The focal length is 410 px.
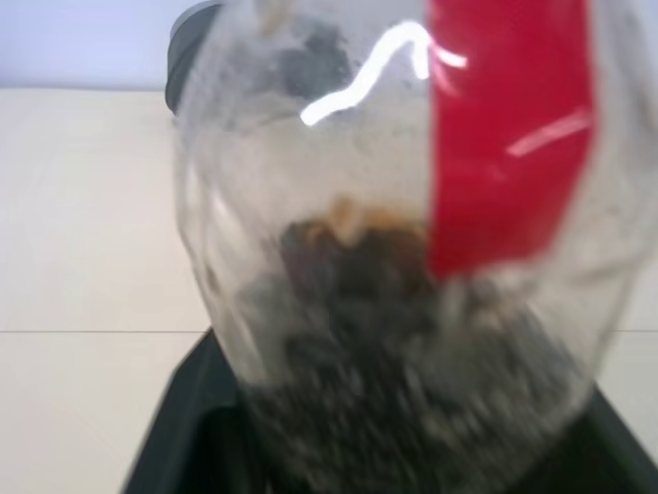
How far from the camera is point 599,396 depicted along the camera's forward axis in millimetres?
72

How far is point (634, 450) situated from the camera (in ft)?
0.209

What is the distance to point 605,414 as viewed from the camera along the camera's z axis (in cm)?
6.9

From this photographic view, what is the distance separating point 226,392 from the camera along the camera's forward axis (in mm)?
64
